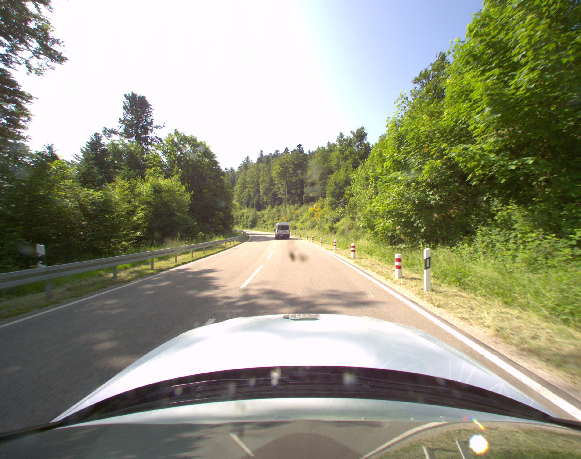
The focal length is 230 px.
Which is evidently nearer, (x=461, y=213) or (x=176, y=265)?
(x=461, y=213)

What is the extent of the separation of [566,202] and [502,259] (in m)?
2.08

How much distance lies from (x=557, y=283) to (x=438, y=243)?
191 inches

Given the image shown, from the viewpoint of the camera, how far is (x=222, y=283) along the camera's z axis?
6.72 metres

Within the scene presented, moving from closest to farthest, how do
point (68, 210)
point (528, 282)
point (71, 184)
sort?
point (528, 282) → point (68, 210) → point (71, 184)

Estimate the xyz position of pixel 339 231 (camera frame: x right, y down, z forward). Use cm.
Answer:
(602, 30, 2752)

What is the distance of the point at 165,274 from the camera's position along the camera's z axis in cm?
840

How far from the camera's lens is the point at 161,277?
8.02m

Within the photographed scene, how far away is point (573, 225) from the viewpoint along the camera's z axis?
508cm

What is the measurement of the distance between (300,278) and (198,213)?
4437 centimetres

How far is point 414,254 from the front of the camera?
30.1 feet

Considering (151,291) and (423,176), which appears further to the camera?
(423,176)

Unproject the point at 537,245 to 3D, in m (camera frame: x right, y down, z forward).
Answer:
(6.46, 0.40, 5.67)

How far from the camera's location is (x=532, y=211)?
6.21 meters

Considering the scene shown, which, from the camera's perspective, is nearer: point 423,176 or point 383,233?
point 423,176

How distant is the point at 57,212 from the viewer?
1073 cm

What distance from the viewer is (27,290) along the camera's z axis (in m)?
6.71

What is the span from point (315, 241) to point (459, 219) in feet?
64.0

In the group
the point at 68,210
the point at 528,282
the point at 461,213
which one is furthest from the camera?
the point at 68,210

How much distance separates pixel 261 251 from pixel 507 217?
13.3 meters

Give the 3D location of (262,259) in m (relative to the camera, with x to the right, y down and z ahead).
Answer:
(-1.39, 1.54, 11.79)

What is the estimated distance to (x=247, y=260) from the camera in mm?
11526

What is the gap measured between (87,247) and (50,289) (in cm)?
626
